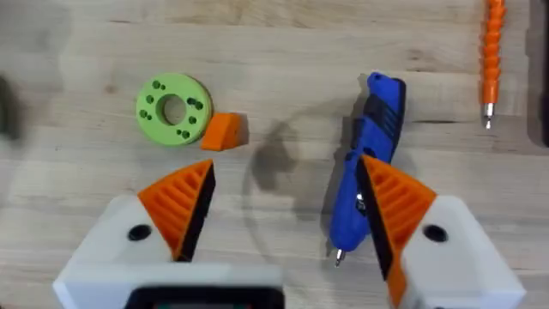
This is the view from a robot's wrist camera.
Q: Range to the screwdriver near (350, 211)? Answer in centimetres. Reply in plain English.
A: The z-distance from the camera to the screwdriver near (350, 211) is 34.5 cm.
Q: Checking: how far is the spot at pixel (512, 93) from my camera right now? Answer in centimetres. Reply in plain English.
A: The camera is separated from the spot at pixel (512, 93) by 36.9 cm.
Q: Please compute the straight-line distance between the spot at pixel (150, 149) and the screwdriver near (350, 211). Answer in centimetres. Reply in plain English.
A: The distance from the spot at pixel (150, 149) to the screwdriver near (350, 211) is 25.7 cm.
